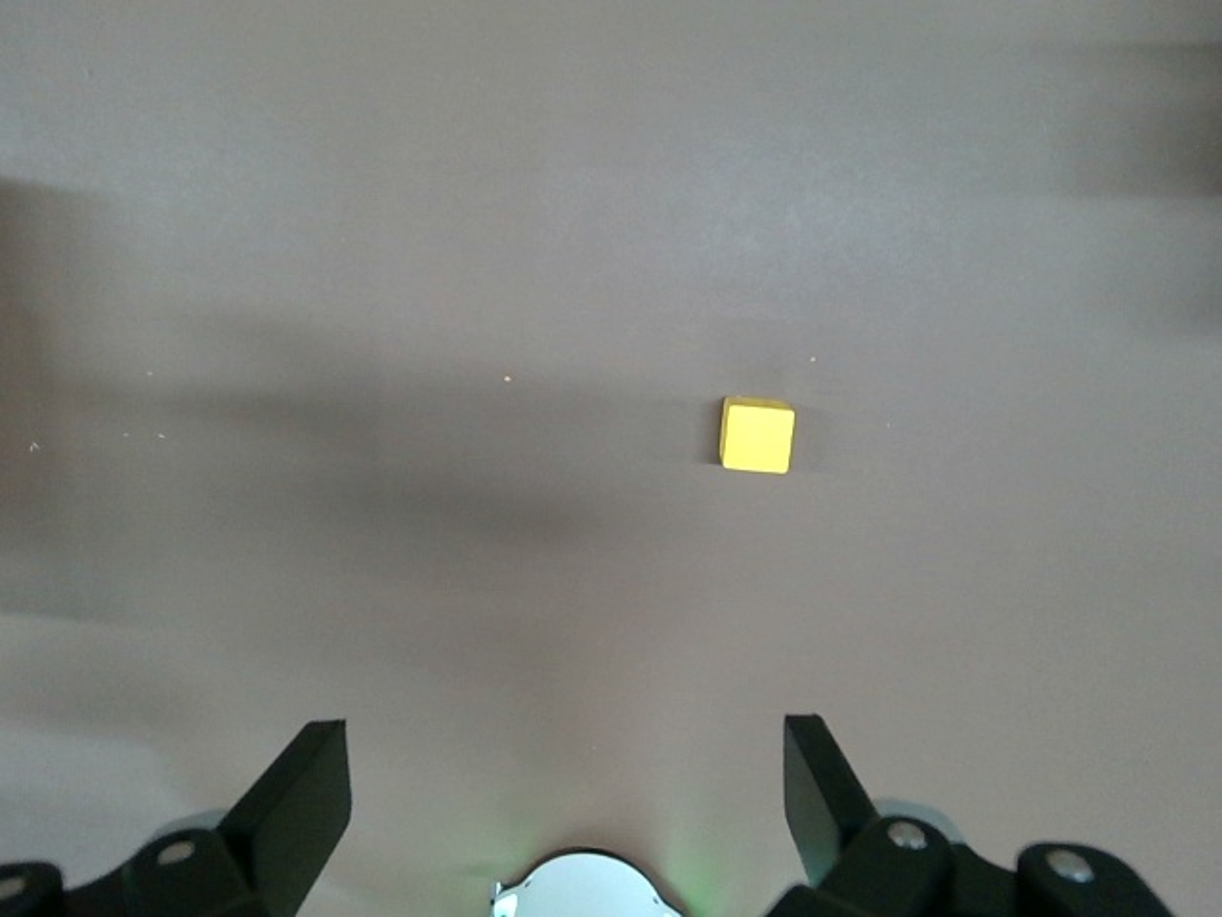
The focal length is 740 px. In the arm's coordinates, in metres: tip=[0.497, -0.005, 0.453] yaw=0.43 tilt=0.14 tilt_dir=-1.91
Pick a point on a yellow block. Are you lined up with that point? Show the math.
Yellow block: pixel (757, 425)
Where the gripper would land: (651, 414)
Gap right in the image ≈ 0.081 m
Gap up in the image ≈ 0.000 m
Image right, in the arm's axes = (cos(yaw), sin(yaw)) = (cos(0.43), sin(0.43)) = (0.909, 0.417)
Image up, in the arm's axes = (-sin(yaw), cos(yaw)) = (-0.417, 0.909)
Move = gap right × image right + gap up × image up = 0.081 × (0.909, 0.417) + 0.000 × (-0.417, 0.909) = (0.074, 0.034) m
New position = tip + move = (0.497, -0.005) + (0.074, 0.034) = (0.571, 0.029) m
Distance to move = √(0.074² + 0.034²) = 0.081 m
Lined up (within 0.02 m)? 0.081 ≥ 0.02, so no
